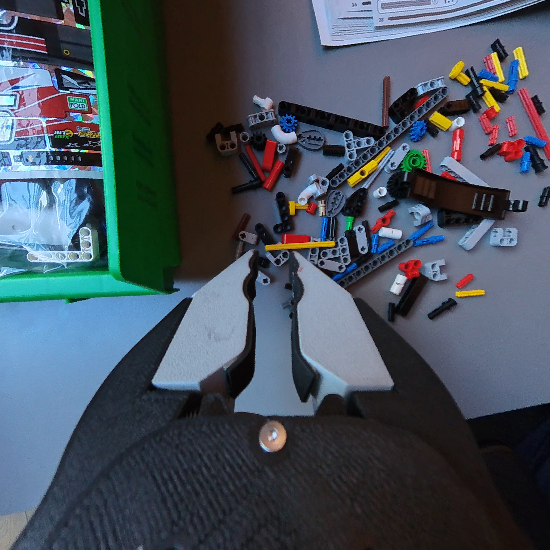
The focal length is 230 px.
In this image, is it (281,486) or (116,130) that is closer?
(281,486)

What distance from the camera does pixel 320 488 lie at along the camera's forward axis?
0.140 ft

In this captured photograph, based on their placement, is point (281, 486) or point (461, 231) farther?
point (461, 231)

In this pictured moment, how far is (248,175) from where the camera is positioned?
190 mm

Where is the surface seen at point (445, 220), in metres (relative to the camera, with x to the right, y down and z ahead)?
(0.140, -0.045, 0.190)

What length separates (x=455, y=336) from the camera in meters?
0.204

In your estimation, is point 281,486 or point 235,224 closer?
point 281,486

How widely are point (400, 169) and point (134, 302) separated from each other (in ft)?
0.814

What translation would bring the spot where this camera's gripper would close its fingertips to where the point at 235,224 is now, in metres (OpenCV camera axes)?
(-0.033, -0.027, 0.040)

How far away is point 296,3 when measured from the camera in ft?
0.597

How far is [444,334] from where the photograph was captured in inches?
8.02

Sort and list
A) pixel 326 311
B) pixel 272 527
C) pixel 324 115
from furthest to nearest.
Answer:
pixel 324 115, pixel 326 311, pixel 272 527

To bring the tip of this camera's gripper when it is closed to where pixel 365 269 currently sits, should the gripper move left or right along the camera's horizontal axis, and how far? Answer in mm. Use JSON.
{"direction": "right", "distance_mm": 76}

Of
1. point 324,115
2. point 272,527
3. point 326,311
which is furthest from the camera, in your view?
point 324,115

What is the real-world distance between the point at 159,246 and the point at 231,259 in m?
0.064

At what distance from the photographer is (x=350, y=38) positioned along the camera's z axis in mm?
184

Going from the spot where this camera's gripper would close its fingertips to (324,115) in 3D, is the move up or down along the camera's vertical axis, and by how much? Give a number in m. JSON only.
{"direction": "up", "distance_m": 0.111}

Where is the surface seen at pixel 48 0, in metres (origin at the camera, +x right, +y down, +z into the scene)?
(-0.128, -0.156, 0.131)

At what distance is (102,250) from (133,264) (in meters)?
0.088

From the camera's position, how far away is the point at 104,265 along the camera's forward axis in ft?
0.558

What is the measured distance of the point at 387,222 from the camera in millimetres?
189

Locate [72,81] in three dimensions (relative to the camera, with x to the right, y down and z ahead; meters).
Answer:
(-0.120, -0.115, 0.137)

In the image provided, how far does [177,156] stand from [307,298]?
0.552 feet

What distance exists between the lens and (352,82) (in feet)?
0.615

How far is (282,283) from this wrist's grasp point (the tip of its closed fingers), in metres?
0.049

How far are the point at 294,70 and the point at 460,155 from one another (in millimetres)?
150

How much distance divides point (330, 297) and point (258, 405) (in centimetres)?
15.5
